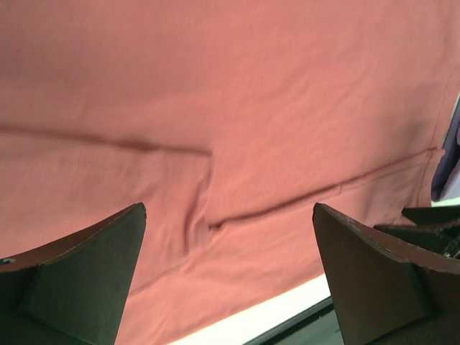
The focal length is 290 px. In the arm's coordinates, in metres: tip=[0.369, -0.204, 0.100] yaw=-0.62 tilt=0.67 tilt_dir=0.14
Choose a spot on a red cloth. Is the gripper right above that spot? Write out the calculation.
Red cloth: at (309, 97)
Going straight down, the gripper lands at: (170, 156)
Offset right in the image ≈ 0.132 m
Offset up in the image ≈ 0.033 m
Image right, in the arm's axes = (cos(yaw), sin(yaw)) = (cos(-0.62), sin(-0.62)) = (0.814, -0.581)
Image up, in the arm's axes = (-sin(yaw), cos(yaw)) = (0.581, 0.814)
Move = offset right × image right + offset up × image up = 0.132 × (0.814, -0.581) + 0.033 × (0.581, 0.814) = (0.127, -0.050) m
Goal = tip + move = (0.369, -0.204) + (0.127, -0.050) = (0.496, -0.254) m
Length of the move = √(0.127² + (-0.050)²) = 0.136 m
Lined up (within 0.02 m)? 0.136 ≥ 0.02, so no
